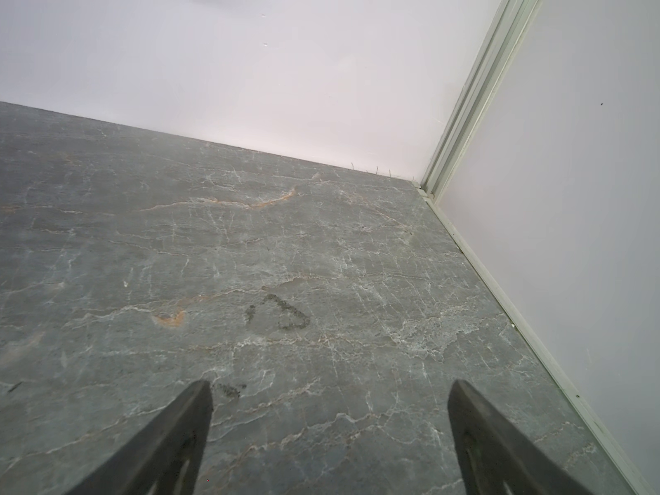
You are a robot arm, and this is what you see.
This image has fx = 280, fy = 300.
Operator: Where along the depth axis is the point at column 263, row 245, counting from the camera?
Robot: 0.278 m or so.
Operator: Where along the depth axis is the point at column 631, row 67, counting from the camera?
Robot: 0.265 m or so.
Operator: Where along the depth axis is the point at column 142, row 54, counting from the camera?
Robot: 0.372 m or so.
